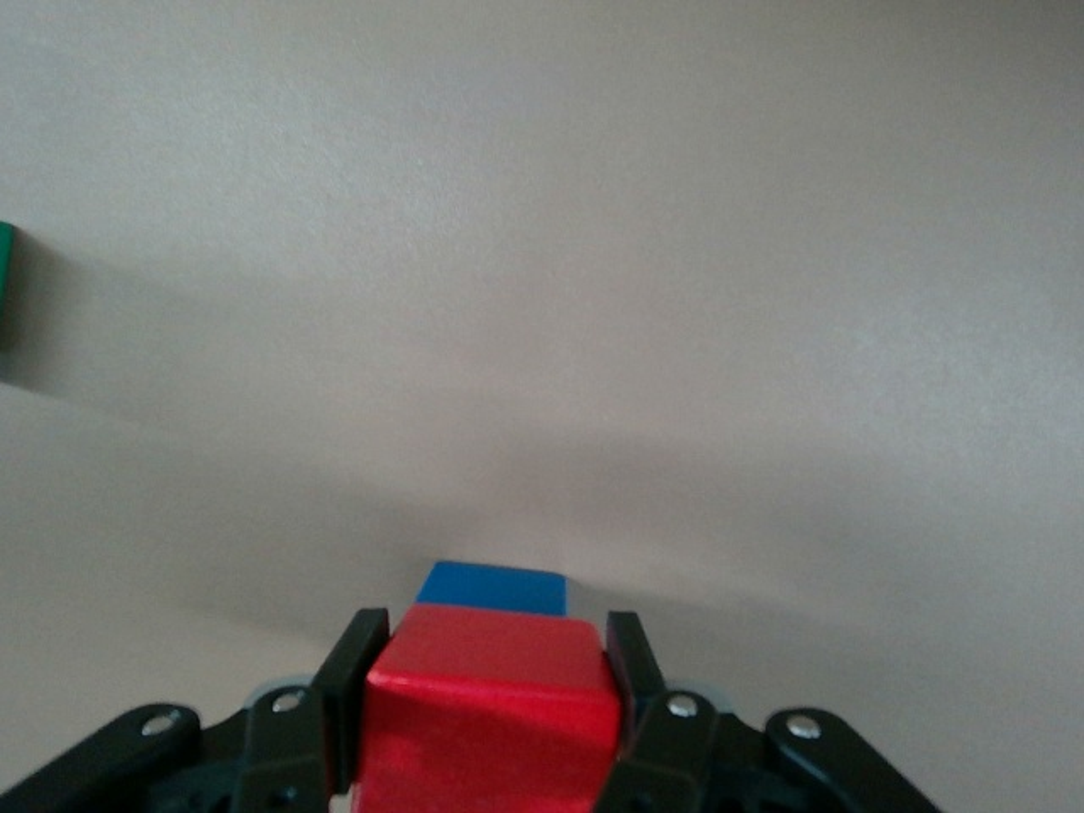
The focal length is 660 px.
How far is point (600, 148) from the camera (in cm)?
22.5
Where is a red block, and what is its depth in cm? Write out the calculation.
Position in the image: (486, 713)
Edge pixels: (364, 705), (620, 728)
Span in the image = sqrt((620 - 364)^2 + (728 - 705)^2) = 257 px
Actual span ≈ 5.0 cm
Distance from the camera = focal length * actual span / span in the image = 660 * 5.0 / 257 = 12.8 cm
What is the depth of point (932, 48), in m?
0.219
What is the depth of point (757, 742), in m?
0.112
